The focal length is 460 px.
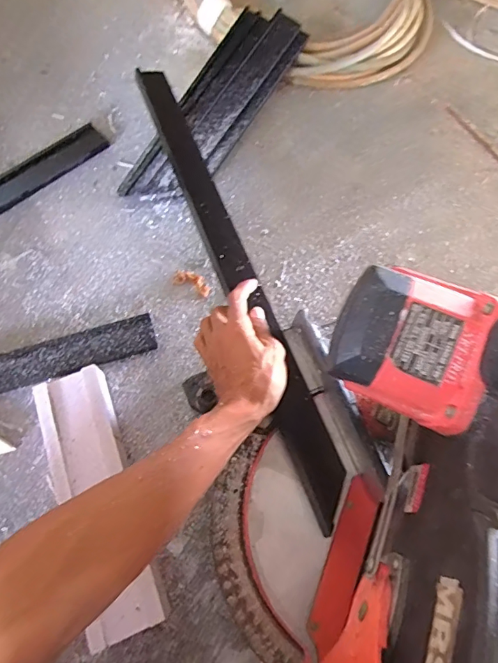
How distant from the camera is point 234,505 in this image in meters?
0.491

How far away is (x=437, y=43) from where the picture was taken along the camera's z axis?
2.584 feet

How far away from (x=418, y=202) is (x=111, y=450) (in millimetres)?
551

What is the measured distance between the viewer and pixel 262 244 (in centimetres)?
66.0

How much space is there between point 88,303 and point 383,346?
431mm

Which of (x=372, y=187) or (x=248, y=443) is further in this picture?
(x=372, y=187)

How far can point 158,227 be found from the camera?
0.662 m

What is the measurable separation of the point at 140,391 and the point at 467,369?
0.396 metres

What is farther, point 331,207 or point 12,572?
point 331,207

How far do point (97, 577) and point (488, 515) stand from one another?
25.8 centimetres

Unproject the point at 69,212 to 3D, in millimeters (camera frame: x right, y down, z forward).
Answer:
(-261, -174, 658)

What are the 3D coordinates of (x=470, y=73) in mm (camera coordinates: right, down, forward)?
(389, -454, 774)

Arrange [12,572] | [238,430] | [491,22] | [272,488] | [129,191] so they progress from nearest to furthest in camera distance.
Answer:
[12,572], [238,430], [272,488], [129,191], [491,22]

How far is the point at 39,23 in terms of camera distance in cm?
73.9

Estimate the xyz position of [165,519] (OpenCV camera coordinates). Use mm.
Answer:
(-66, 147, 371)

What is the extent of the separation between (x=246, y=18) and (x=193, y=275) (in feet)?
1.385

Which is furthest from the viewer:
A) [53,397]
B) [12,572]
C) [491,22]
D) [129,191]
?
[491,22]

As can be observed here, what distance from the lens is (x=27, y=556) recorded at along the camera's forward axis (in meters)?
0.311

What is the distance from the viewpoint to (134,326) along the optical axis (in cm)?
59.0

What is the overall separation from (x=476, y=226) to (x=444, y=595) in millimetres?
556

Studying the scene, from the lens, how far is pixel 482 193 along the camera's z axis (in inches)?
27.25

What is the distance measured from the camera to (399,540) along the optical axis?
0.371m

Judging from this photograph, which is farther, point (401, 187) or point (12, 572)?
point (401, 187)
